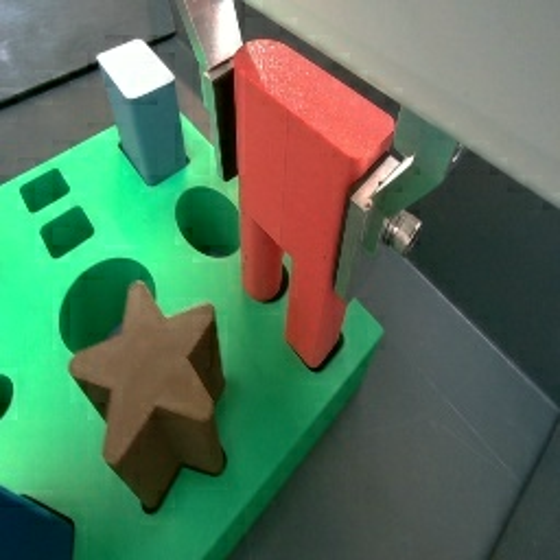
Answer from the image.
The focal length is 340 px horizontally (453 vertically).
(1) How much more distant than the point at (123, 486) is the point at (368, 359)? No need to be exact. Tell me briefly.
Solution: Something like 5 cm.
(2) Which one is farther, camera-wise: the point at (29, 447) or the point at (281, 537)? Tell me briefly.
Solution: The point at (281, 537), it's more distant.
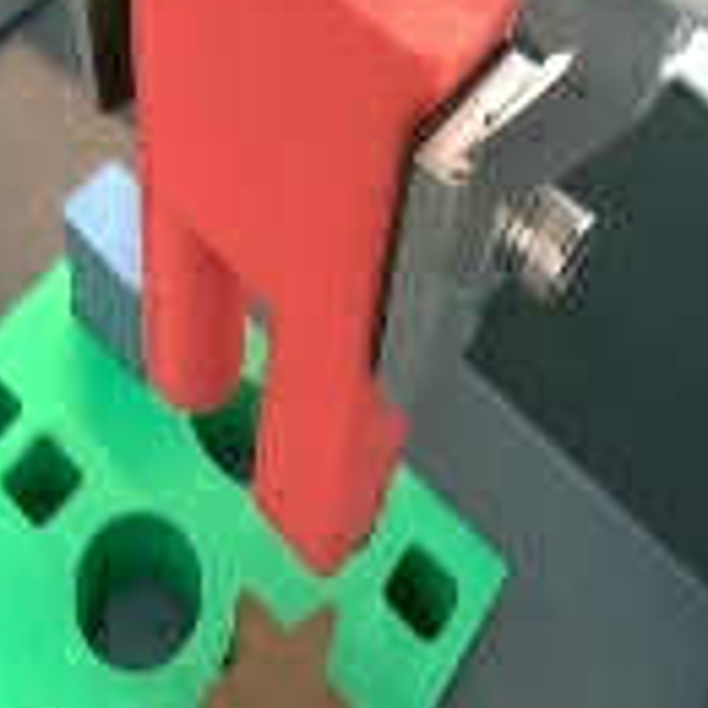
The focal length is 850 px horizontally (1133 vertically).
(3) Which one is farther, camera-wise: the point at (236, 242) or the point at (699, 231)? Tell me briefly.
Solution: The point at (699, 231), it's more distant.
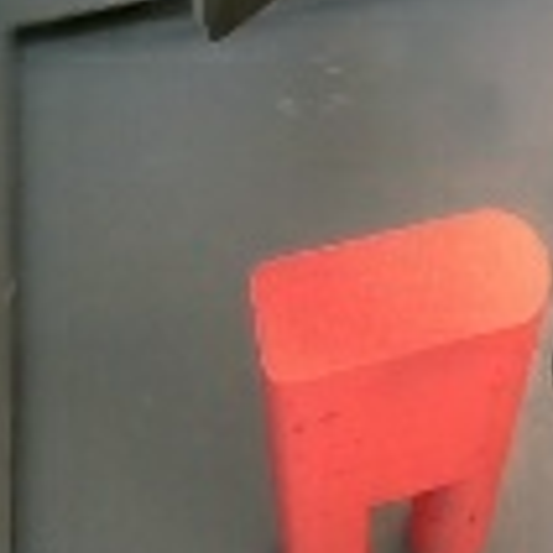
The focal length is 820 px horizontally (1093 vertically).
(4) Which one is farther, camera-wise: the point at (13, 185) or the point at (331, 315)? Tell me briefly.
Solution: The point at (13, 185), it's more distant.
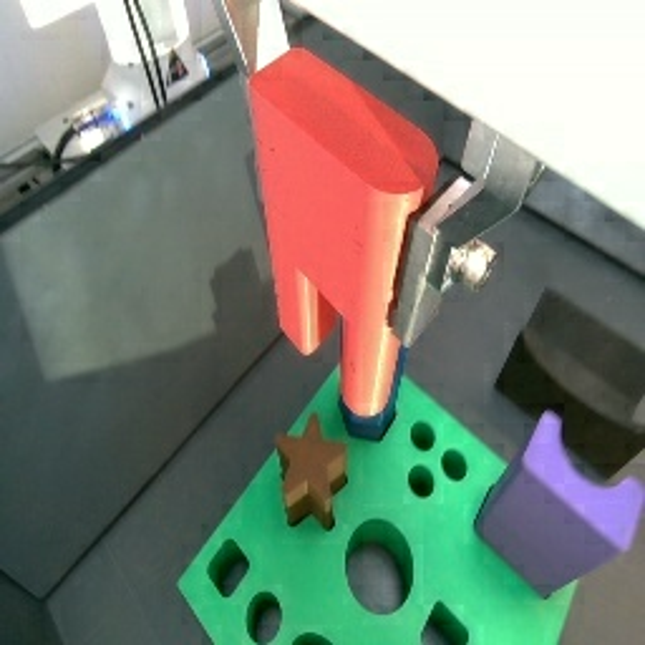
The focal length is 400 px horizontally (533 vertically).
(5) Which one is farther, camera-wise: the point at (537, 97) or the point at (515, 568)? Tell me briefly.
Solution: The point at (515, 568), it's more distant.
